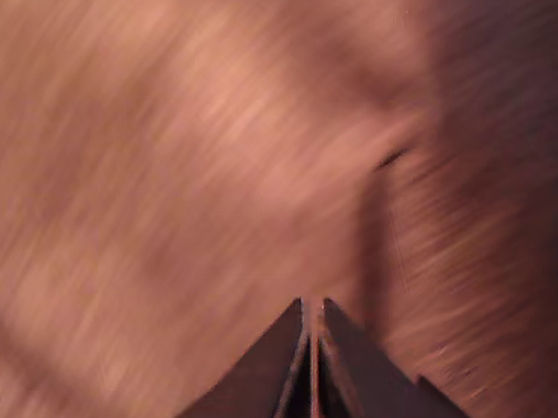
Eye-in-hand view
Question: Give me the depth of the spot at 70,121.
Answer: 22.2 cm

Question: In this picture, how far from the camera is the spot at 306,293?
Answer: 18.5 cm

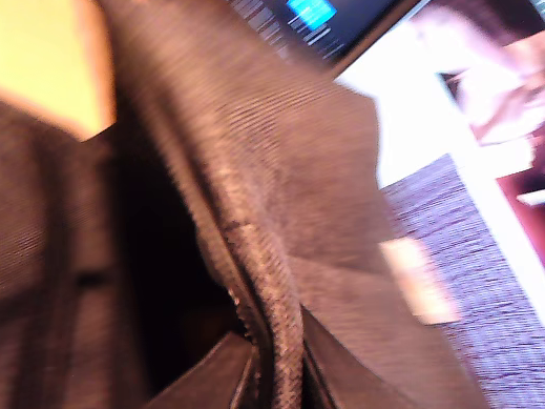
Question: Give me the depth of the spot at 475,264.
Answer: 48.6 cm

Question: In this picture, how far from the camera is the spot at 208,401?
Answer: 8.0 cm

